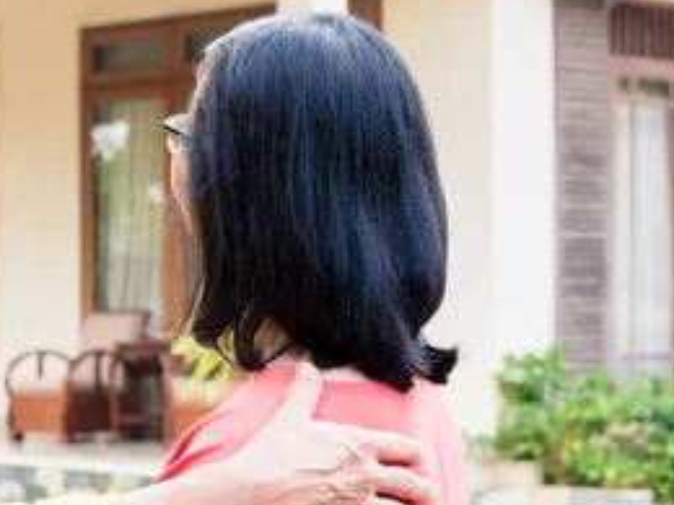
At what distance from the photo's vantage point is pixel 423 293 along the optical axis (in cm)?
180

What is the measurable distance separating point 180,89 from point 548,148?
2016 millimetres

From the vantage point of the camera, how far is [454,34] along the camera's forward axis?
911 cm

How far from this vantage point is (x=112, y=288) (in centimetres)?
1086

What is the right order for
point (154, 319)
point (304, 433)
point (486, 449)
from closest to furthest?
point (304, 433) → point (486, 449) → point (154, 319)

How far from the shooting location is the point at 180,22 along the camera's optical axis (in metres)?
10.3

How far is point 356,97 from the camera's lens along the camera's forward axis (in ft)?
5.78

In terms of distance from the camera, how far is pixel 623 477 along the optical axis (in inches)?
337

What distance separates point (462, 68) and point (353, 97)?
24.3 feet

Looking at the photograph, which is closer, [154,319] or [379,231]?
[379,231]

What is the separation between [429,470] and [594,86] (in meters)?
7.82

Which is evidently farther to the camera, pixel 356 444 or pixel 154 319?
pixel 154 319

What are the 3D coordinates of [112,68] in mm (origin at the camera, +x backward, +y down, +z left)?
(-10761, -980, 1191)

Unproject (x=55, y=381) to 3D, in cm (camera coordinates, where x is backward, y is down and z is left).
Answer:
(-1066, 68, 148)

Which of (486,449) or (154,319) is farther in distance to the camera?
(154,319)

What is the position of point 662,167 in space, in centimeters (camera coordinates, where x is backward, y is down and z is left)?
(-997, -41, -157)

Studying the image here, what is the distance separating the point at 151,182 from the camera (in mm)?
10681

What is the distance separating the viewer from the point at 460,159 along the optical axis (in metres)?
9.14

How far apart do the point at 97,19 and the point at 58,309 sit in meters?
1.60

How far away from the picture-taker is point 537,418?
882 cm

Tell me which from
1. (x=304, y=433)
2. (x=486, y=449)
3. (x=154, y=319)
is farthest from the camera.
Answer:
(x=154, y=319)

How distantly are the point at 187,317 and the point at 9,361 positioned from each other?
375 inches

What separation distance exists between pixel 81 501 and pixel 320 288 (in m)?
0.27
